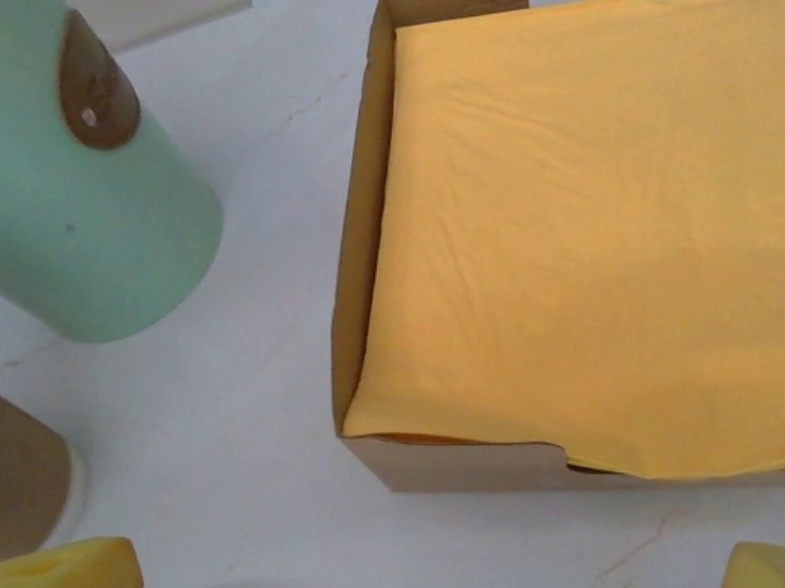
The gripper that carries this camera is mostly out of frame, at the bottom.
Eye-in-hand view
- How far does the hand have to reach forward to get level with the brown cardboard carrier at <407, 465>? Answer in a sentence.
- Along the tool axis, the brown cardboard carrier at <407, 465> sits beyond the tool tip by 7.7 centimeters.
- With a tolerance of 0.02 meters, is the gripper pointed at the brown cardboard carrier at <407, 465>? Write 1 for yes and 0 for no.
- 0
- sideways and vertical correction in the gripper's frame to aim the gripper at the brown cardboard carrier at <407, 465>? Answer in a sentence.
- To line the gripper up with the brown cardboard carrier at <407, 465> in its own frame, it should move 0.7 centimeters to the left and 3.7 centimeters down.
